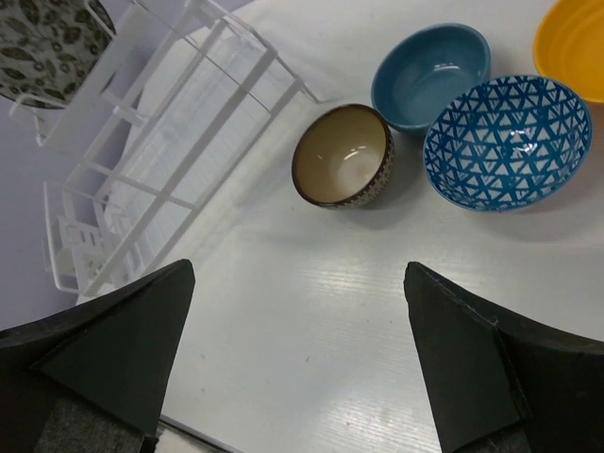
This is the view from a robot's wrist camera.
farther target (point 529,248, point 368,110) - point 368,110
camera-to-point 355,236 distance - 402 millimeters
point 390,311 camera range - 353 millimeters
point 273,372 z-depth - 408 millimeters
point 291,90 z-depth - 458 millimeters
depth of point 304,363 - 389 millimeters
